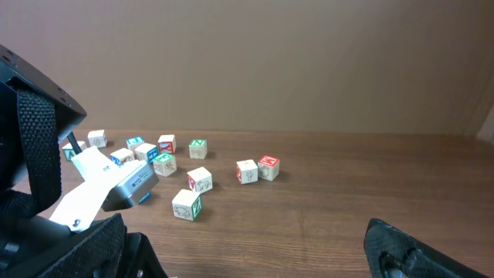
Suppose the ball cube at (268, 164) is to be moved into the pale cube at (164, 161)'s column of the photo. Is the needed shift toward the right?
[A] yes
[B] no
B
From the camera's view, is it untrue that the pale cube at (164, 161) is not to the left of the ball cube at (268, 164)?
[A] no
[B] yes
B
